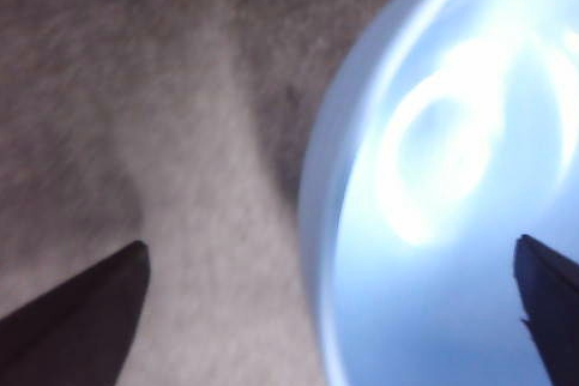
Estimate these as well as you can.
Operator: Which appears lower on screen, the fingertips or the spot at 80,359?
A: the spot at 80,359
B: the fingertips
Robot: A
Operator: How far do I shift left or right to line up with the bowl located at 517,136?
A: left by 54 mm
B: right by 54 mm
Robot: B
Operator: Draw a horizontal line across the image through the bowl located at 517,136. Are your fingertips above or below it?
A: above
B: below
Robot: B
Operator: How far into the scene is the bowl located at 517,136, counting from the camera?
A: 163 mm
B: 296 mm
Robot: A
